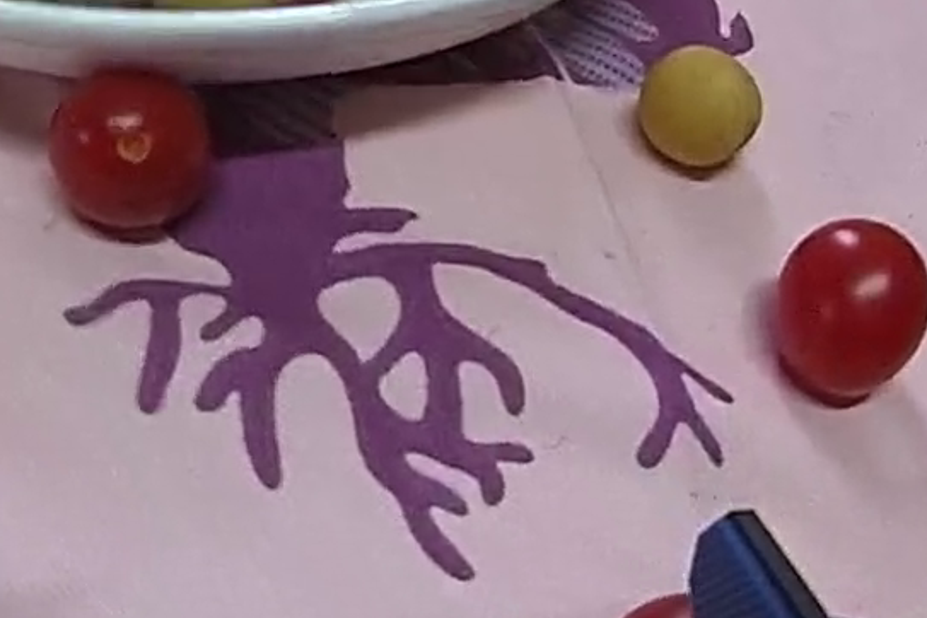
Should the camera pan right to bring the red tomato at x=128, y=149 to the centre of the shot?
no
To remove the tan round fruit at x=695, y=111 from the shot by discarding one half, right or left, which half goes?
right
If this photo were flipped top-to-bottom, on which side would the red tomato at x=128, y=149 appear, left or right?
left
